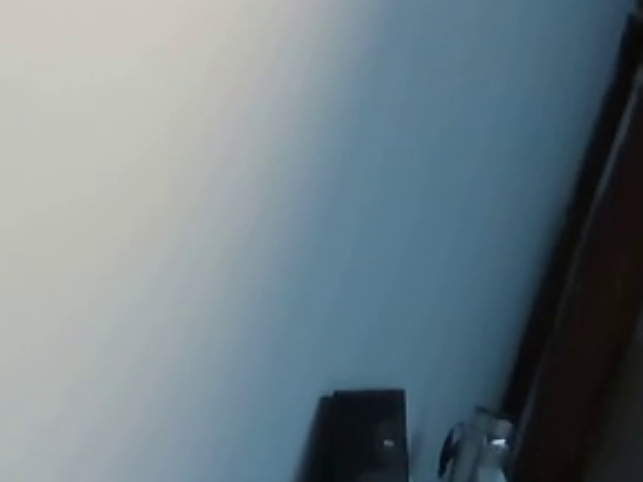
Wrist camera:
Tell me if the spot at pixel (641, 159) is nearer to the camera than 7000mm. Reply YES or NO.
YES

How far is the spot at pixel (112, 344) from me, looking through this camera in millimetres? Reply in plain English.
Estimated at 880mm.

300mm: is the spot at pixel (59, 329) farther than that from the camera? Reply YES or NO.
YES

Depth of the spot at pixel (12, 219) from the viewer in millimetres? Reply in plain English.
That's 713mm.

